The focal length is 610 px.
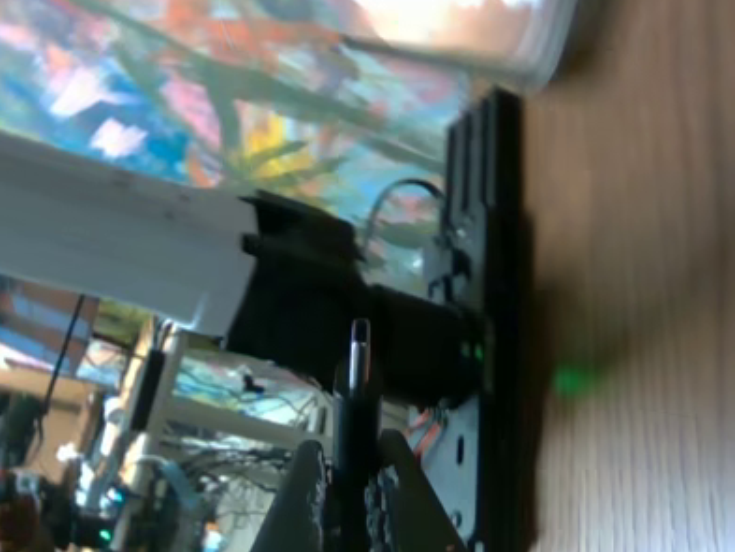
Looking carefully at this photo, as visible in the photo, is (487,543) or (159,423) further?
(159,423)

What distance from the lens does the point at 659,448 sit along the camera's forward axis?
0.26m

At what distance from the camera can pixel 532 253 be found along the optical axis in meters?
0.37

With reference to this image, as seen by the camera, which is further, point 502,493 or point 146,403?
point 146,403

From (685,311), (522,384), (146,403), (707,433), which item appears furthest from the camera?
(146,403)

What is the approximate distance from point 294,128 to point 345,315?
2.783ft

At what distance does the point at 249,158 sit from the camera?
117.8cm

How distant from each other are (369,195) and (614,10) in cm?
88.0

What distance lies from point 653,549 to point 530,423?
0.09 metres

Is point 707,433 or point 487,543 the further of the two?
point 487,543

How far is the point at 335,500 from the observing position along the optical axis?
7.9cm

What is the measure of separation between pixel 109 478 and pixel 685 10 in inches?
55.18

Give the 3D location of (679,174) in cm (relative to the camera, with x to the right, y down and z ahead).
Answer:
(14.6, -4.8, 29.2)

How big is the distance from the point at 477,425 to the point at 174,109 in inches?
37.04

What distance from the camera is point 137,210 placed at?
0.26 m

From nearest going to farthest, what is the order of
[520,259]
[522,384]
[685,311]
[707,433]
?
[707,433] < [685,311] < [522,384] < [520,259]

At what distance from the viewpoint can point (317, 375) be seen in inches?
11.61

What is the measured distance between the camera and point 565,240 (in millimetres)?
350

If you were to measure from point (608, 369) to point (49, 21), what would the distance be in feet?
3.28

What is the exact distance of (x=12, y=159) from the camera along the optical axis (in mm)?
241

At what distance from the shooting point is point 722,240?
10.34 inches

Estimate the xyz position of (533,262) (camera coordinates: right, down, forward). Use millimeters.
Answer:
(99, -8, 369)

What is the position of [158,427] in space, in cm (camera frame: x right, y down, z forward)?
(-45.3, 32.7, 129.0)
